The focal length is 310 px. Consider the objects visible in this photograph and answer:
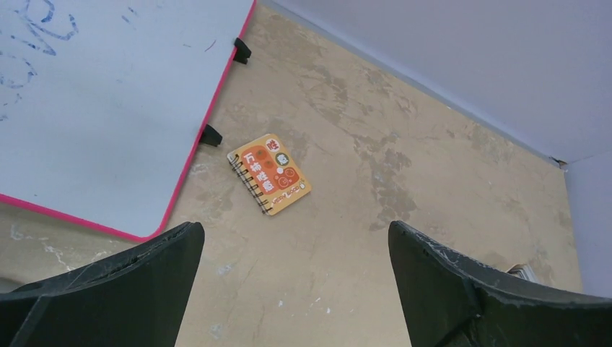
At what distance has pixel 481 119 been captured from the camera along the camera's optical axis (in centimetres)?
72.3

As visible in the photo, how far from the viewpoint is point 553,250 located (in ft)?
2.246

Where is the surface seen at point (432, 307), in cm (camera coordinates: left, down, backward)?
(-3.8, 4.1, -9.7)

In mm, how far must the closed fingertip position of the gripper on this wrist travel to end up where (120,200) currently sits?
249

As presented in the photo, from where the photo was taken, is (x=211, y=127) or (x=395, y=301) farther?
(x=395, y=301)

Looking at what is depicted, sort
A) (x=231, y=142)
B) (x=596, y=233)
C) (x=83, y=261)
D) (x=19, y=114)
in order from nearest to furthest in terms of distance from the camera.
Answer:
(x=19, y=114) < (x=83, y=261) < (x=231, y=142) < (x=596, y=233)

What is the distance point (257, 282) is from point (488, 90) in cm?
61.2

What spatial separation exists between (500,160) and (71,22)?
78.8 cm

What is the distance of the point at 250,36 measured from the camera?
520 mm

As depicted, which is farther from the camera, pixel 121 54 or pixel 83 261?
pixel 83 261

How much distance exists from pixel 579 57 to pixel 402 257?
65.2 cm

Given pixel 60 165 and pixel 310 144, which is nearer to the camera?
pixel 60 165

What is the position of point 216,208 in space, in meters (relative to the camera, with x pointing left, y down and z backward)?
(0.124, 0.042, -0.409)

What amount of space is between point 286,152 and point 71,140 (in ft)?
0.861

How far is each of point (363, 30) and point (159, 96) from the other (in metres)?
0.417

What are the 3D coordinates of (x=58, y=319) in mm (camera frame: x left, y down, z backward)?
(52, 29, -63)

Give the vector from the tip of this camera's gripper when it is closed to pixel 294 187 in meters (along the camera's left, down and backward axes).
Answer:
(0.015, -0.009, -0.304)

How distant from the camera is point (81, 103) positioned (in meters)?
0.280

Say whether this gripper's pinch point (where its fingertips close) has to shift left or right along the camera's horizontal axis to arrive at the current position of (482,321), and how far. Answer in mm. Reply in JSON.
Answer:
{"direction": "right", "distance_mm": 47}

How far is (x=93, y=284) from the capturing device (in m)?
0.073

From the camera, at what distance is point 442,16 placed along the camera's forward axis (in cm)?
53.5

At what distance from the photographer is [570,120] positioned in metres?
0.685

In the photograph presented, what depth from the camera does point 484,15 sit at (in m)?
0.514

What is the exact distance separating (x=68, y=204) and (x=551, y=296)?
0.339 m

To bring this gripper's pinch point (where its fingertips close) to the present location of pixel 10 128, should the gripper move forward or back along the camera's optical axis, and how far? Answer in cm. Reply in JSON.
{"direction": "forward", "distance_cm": 9.0}

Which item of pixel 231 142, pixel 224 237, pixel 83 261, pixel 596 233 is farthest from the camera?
pixel 596 233

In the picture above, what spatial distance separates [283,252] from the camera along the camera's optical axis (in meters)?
0.427
